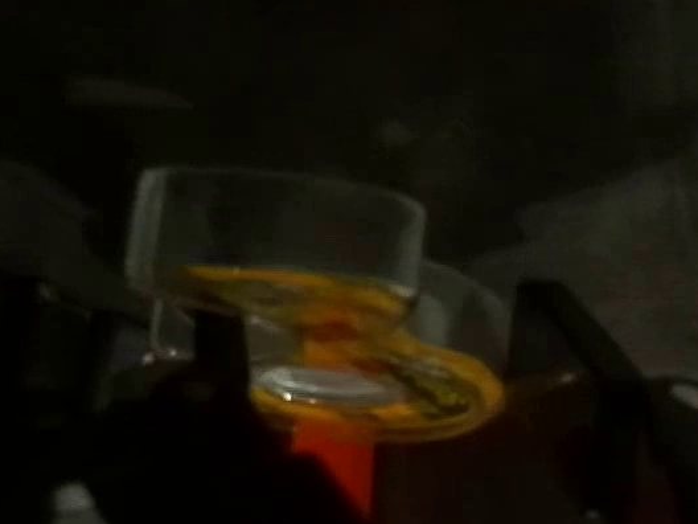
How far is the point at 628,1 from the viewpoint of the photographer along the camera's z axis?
0.112 metres

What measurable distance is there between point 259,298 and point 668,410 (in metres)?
0.057

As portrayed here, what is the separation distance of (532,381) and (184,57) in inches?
3.17

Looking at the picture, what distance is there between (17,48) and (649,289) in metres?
0.121

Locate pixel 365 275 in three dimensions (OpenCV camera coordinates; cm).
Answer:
(0.2, 0.2, 14.2)

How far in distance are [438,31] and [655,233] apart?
0.212 ft

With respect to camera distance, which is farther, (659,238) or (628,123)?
(659,238)

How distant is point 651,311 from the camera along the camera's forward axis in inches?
7.79

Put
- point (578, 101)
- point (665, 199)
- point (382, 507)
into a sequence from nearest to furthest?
point (578, 101) < point (665, 199) < point (382, 507)

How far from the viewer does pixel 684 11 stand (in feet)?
0.370

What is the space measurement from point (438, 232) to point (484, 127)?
0.115 feet

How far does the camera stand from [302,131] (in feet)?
0.472

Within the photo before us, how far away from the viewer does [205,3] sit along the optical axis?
0.384 ft

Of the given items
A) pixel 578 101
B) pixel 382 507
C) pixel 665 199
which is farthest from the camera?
pixel 382 507

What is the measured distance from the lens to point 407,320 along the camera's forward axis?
0.155 metres

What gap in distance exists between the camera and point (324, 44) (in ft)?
0.405

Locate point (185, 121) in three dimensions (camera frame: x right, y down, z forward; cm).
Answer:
(-2.5, -2.1, 14.4)

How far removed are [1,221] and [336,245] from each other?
83 millimetres

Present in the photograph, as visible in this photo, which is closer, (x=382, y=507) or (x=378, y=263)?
(x=378, y=263)

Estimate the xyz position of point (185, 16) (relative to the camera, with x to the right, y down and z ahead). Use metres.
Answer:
(-0.021, -0.031, 0.120)

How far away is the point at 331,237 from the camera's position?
0.143m

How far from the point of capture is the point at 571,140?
141mm

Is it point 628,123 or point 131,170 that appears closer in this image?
point 628,123
